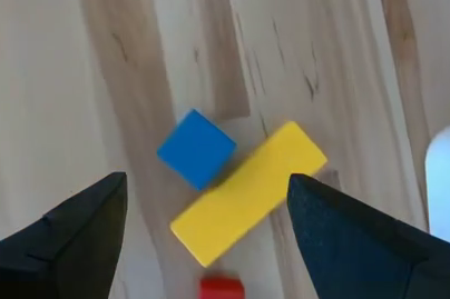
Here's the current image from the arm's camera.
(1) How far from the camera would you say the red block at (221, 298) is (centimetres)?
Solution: 20.1 centimetres
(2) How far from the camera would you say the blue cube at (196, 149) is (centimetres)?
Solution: 18.7 centimetres
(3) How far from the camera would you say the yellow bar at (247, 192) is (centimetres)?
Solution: 19.7 centimetres
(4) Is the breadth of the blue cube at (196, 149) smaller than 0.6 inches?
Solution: no
